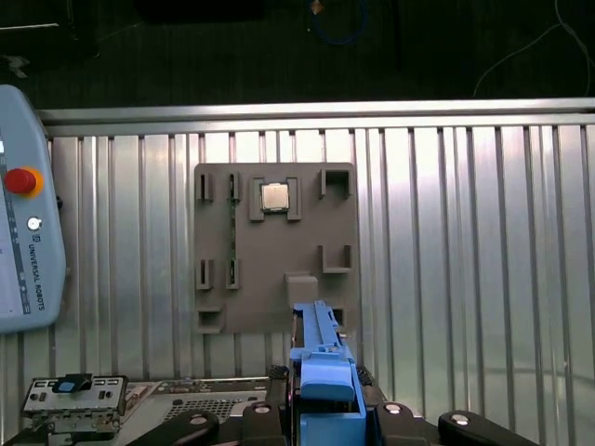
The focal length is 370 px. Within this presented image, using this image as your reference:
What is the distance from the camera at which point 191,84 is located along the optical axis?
1.289 meters

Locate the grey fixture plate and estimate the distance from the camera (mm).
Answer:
(274, 245), 468 mm

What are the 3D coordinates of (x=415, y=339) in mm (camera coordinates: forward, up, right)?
(481, -147, 154)

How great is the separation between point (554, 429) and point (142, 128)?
67.3 cm

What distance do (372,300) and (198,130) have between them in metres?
0.318

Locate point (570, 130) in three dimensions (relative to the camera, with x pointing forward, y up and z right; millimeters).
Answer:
(497, 132, 373)

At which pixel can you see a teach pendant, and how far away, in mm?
(28, 242), 433 mm

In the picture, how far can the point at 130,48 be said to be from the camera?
128.4cm

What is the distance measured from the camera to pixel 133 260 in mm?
471

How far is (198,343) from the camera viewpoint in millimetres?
470

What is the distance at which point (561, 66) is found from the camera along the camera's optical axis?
1.357 metres

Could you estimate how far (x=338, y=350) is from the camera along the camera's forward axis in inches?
5.72

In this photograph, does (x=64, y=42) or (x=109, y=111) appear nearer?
(x=109, y=111)

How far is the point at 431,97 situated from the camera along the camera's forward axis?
52.19 inches

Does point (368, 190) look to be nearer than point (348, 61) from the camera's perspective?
Yes

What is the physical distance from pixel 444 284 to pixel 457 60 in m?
1.162

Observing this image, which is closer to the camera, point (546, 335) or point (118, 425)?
point (118, 425)

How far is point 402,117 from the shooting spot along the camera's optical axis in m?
0.490

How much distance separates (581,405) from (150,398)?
1.807 ft

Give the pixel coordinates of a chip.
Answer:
[274,197]
